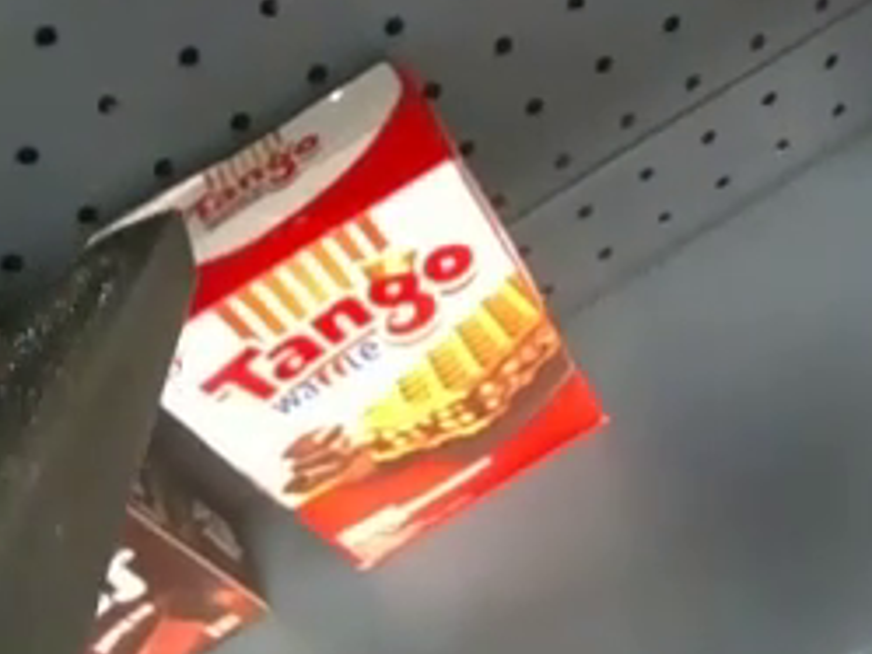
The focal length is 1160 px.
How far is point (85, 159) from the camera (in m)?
0.305
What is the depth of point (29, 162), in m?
0.299
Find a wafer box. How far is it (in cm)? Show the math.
Position in the image: (372, 333)
Edge pixels: (189, 428), (505, 234)
Apparent size = √((505 − 189)² + (428 − 234)²) = 371 px
Physical size ≈ 9.9 cm
Depth = focal length × physical size ÷ apparent size = 1160 × 9.9 ÷ 371 = 31.0 cm
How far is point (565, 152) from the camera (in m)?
0.373
